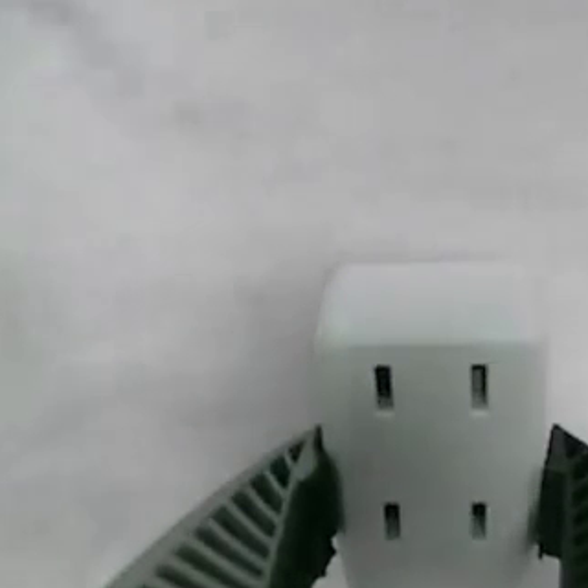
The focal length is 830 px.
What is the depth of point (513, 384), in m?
0.101
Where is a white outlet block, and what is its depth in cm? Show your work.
Location: (430, 346)
Opposite edges: (326, 442), (548, 430)
Apparent span = sqrt((548 - 326)**2 + (442 - 430)**2) = 222 px
Physical span ~ 2.8 cm
Depth = focal length * physical span / apparent span = 830 * 2.8 / 222 = 10.5 cm
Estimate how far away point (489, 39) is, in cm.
8.7
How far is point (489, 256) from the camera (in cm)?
10.3
